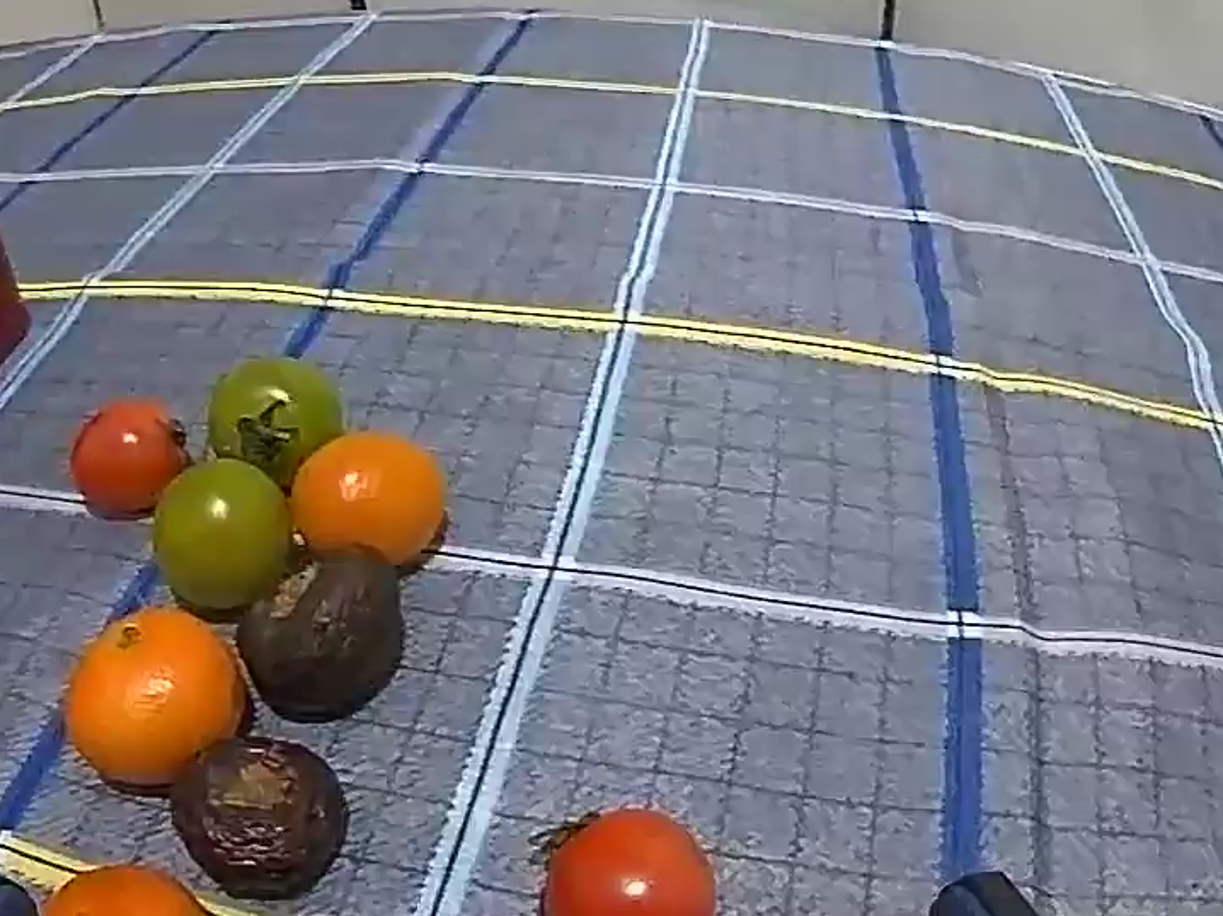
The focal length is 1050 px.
1. The green fruit @ (218,532) width? Use inches.
1.3
2. Which one is more distant from the lens: the green fruit @ (218,532) or the red tomato @ (625,877)?
green fruit
